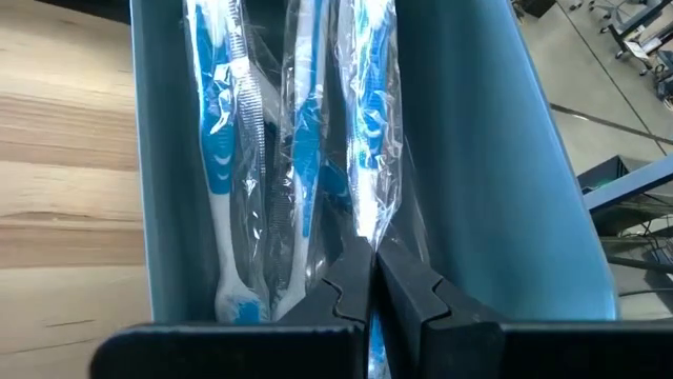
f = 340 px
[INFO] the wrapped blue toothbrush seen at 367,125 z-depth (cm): 12
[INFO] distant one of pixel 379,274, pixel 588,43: pixel 588,43
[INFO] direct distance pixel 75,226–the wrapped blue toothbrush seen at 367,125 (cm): 12
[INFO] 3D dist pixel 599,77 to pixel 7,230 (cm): 475
